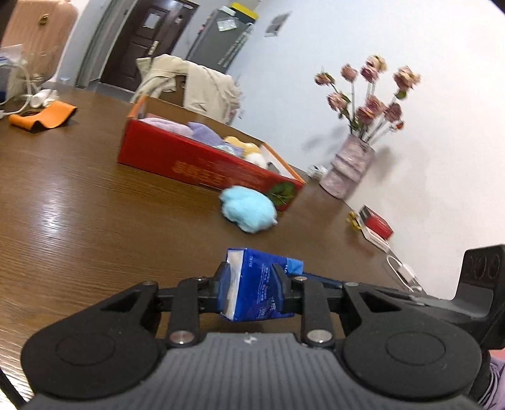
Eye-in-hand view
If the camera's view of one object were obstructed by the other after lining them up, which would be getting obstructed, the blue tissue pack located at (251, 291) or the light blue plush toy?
The light blue plush toy

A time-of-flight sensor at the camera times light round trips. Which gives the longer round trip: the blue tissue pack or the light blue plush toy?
The light blue plush toy

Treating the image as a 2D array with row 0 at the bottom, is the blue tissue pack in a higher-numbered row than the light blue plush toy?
No

